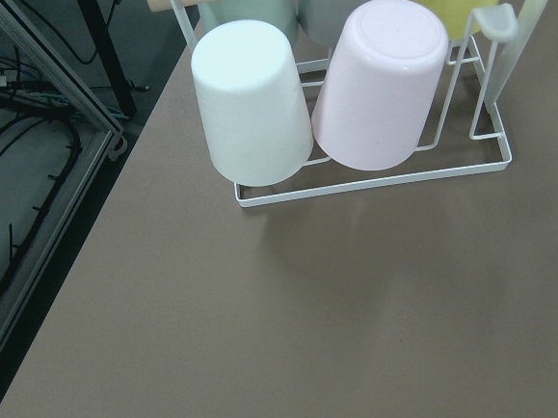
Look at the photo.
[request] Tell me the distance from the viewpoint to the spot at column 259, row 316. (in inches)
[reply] roughly 13.9 inches
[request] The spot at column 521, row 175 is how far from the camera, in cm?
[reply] roughly 36.7 centimetres
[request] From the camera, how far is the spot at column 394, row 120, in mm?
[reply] roughly 259 millimetres
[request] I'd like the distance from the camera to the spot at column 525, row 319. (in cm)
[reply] roughly 32.9 centimetres
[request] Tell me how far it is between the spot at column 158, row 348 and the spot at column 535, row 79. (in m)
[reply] roughly 0.395 metres
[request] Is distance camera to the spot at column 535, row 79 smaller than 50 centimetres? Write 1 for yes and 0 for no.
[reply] 1
